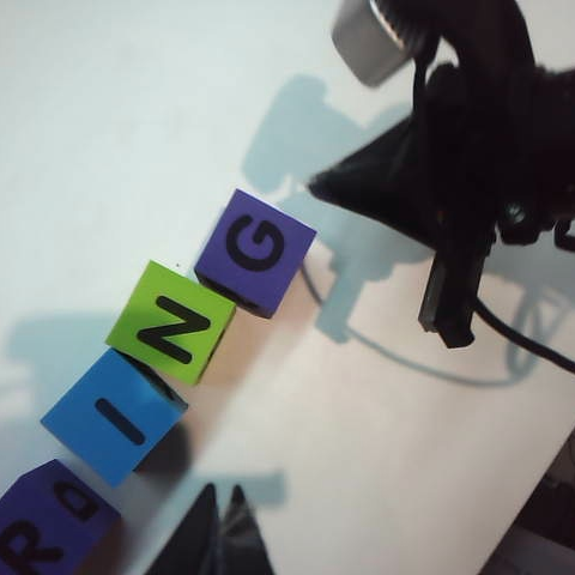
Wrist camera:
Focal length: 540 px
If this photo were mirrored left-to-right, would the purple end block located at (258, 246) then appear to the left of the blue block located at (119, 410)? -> Yes
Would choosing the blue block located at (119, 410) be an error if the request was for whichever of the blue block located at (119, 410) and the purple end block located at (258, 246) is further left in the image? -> No
